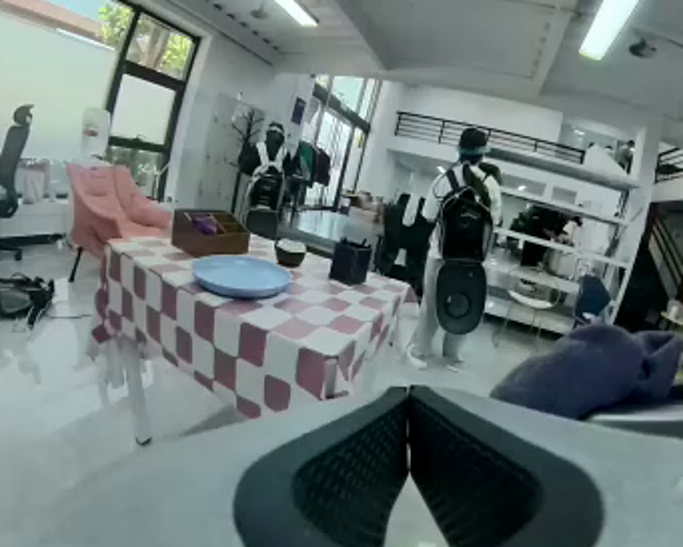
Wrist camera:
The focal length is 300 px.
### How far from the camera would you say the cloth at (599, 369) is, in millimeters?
108 millimeters

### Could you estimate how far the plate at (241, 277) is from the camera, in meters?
0.815 meters

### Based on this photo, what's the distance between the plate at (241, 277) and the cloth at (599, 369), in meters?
0.805 meters

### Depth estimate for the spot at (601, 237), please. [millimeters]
2771 millimeters

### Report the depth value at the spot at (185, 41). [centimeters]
311.4 centimeters

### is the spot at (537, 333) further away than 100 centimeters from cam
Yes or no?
yes

